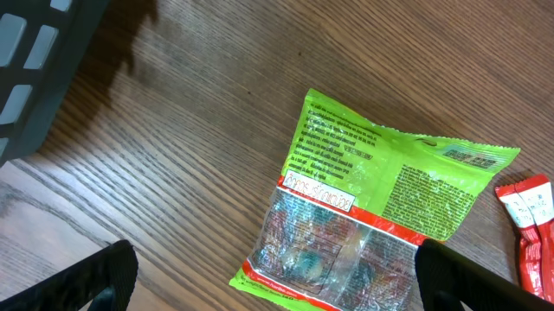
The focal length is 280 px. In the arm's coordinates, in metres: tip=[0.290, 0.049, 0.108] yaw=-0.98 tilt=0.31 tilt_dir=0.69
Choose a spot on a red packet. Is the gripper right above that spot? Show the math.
Red packet: at (533, 189)
Going straight down, the gripper lands at: (281, 182)
Offset right in the picture ≈ 0.184 m
Offset up in the picture ≈ -0.004 m
Picture right, in the arm's axes = (cos(yaw), sin(yaw)) = (cos(-0.98), sin(-0.98)) = (0.557, -0.830)
Picture up, in the arm's axes = (-sin(yaw), cos(yaw)) = (0.830, 0.557)
Move = offset right × picture right + offset up × picture up = 0.184 × (0.557, -0.830) + (-0.004) × (0.830, 0.557) = (0.099, -0.155) m
New position = tip + move = (0.290, 0.049) + (0.099, -0.155) = (0.389, -0.106) m
Length of the move = √(0.099² + (-0.155)²) = 0.184 m
Lined up (within 0.02 m)? 0.184 ≥ 0.02, so no
